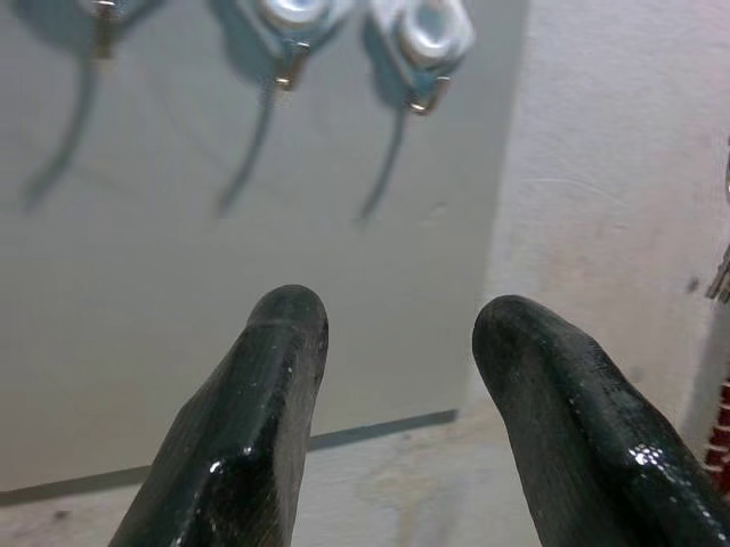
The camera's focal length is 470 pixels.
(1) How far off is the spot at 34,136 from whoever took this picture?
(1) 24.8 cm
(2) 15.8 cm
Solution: 2
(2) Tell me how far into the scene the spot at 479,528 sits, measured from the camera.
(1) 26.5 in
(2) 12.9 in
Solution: 2
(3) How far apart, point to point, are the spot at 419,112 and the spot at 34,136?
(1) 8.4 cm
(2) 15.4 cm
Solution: 2
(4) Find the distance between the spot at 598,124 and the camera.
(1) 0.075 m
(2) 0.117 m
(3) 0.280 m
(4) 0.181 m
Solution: 3
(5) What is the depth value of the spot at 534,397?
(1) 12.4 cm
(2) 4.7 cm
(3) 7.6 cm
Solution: 3
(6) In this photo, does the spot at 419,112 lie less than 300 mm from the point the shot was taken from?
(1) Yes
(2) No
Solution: 1
